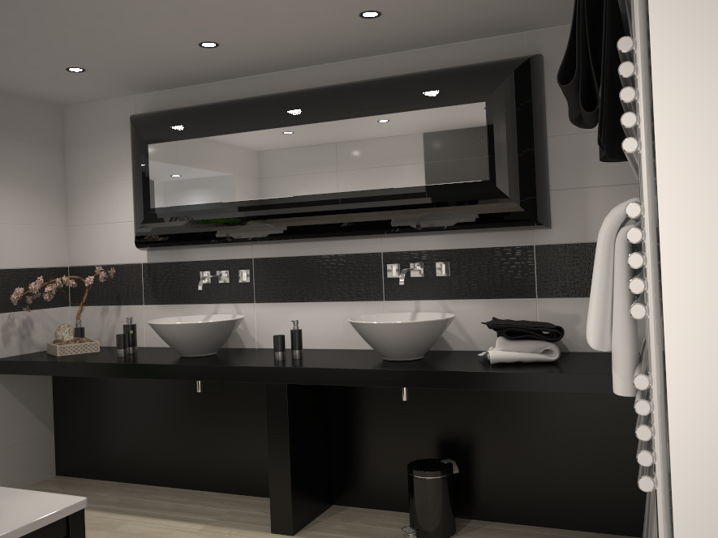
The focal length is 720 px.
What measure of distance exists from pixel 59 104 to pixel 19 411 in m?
2.08

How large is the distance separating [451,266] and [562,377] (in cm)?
105

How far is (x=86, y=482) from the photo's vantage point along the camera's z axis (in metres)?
4.70

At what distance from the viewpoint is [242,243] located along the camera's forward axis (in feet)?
14.3

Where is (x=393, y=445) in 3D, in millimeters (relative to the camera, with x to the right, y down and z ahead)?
(184, 952, 3909)

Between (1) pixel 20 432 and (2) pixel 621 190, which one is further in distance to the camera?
(1) pixel 20 432

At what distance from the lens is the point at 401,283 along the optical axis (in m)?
3.78

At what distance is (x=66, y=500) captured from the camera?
221 cm

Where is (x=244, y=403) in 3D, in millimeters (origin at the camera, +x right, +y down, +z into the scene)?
(-676, 797, 4272)

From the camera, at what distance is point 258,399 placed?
13.9 ft

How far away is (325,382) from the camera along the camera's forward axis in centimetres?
353

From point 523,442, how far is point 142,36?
9.15 ft

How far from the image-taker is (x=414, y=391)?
3849mm

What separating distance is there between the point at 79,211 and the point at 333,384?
8.29ft

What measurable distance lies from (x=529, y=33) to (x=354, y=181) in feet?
3.92

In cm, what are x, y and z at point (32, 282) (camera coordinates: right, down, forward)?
(-205, 8, 453)

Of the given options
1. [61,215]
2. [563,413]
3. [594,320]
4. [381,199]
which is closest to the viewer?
[594,320]

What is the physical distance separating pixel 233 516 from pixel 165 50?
8.34 feet

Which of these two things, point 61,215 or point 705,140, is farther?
point 61,215

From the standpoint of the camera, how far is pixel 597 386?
3.02m

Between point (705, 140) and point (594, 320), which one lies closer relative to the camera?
point (705, 140)

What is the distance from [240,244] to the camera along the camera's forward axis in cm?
438

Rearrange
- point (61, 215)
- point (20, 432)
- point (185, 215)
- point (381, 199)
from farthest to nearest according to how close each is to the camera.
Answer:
point (61, 215) → point (20, 432) → point (185, 215) → point (381, 199)
